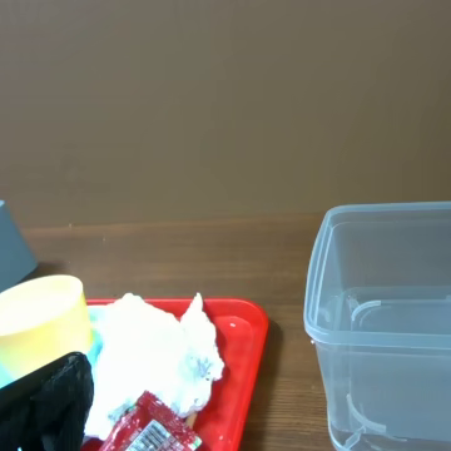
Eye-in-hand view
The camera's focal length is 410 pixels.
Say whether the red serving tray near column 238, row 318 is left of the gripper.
Yes.
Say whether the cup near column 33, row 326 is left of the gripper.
Yes.
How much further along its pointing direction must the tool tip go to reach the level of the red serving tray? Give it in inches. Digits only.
10.3
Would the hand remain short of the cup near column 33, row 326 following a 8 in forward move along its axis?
No.
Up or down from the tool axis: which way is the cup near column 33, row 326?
down
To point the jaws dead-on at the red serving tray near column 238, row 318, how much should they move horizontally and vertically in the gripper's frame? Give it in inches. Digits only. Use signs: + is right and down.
(-2.0, 7.3)
